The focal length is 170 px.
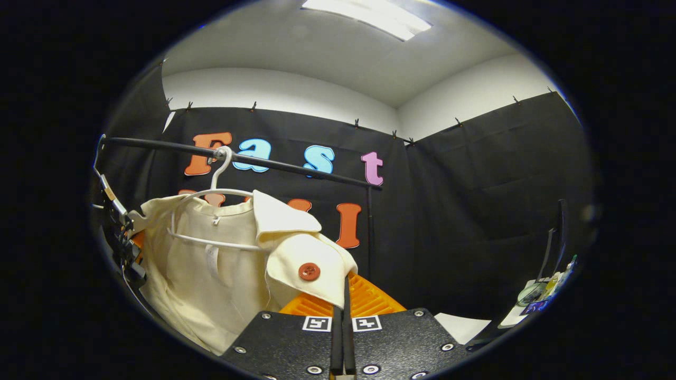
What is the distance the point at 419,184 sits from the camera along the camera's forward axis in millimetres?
1331

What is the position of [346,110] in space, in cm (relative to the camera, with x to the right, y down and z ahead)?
(10.9, -130.7, 205.3)

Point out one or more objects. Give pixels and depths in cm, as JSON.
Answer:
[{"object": "red button", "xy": [309, 271], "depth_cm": 11.3}]

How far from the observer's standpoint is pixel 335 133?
119.8 centimetres

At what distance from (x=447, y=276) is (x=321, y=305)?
47.73 inches

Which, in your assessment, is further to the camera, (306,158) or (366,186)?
(306,158)

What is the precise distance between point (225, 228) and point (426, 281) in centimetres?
131.0

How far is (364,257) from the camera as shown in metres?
1.01

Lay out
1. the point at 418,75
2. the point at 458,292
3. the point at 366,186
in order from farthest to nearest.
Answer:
1. the point at 418,75
2. the point at 458,292
3. the point at 366,186

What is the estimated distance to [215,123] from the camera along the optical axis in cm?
81.3

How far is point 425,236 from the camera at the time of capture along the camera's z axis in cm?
114.4

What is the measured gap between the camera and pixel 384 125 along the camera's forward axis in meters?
2.32

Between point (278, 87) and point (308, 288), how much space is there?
227.0 centimetres

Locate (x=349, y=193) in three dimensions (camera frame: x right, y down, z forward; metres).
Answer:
(0.070, -0.005, 1.105)

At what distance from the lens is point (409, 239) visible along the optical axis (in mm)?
1216

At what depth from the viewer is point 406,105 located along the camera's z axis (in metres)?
2.36

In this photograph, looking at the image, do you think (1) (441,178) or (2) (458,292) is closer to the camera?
(2) (458,292)

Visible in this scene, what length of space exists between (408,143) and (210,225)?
178.6 centimetres
